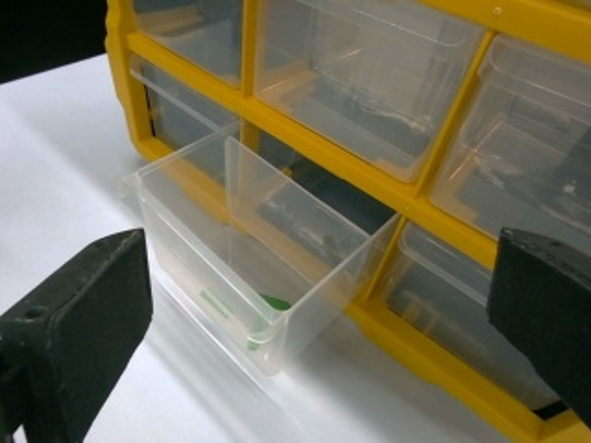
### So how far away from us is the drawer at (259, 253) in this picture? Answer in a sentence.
It's about 0.316 m away.

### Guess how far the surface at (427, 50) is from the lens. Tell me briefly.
Roughly 0.164 m from the viewpoint.

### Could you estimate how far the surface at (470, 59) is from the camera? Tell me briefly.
About 0.154 m.

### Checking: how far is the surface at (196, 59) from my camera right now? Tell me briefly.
0.265 m from the camera.

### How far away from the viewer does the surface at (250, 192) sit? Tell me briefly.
Roughly 0.267 m from the viewpoint.

